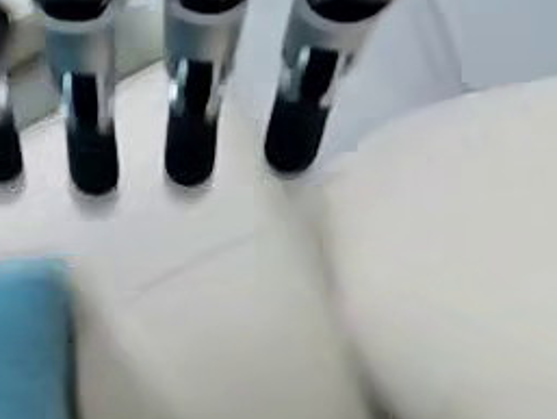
**Question:** depth check: the point at x=96, y=129 vs the point at x=157, y=411, which is farther
**Answer:** point at x=157, y=411

**Question:** Report the depth value at the point at x=224, y=335. Answer in cm. Leave out the unit.
**Answer:** 54.0

**Question:** Find the depth of the point at x=243, y=354. Answer in cm. Leave out the unit.
**Answer:** 54.0

**Question:** how much farther is the point at x=235, y=337 compared to the point at x=94, y=103
Answer in cm. Leave out the unit.
**Answer:** 38.9

**Question:** From where this photo was taken, how far away is the point at x=146, y=407 in cm? Leave out the unit.
**Answer:** 51.7

**Question:** how far between the point at x=94, y=103 and the point at x=235, y=337
Answer in cm. Leave out the unit.
**Answer:** 40.9

